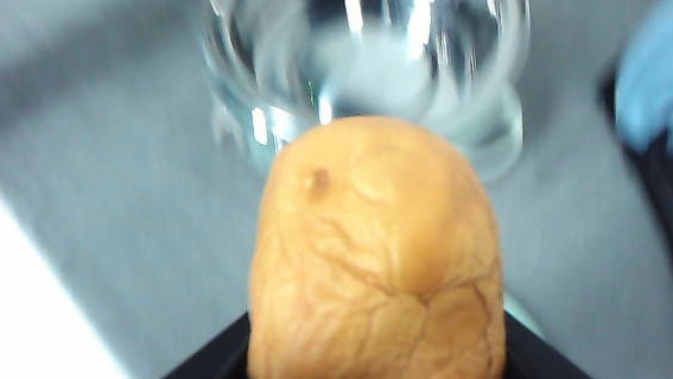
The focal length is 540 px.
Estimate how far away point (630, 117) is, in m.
0.47
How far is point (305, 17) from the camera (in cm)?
47.7
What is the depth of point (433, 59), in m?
0.49
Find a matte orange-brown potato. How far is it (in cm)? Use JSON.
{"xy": [376, 351], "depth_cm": 8.1}
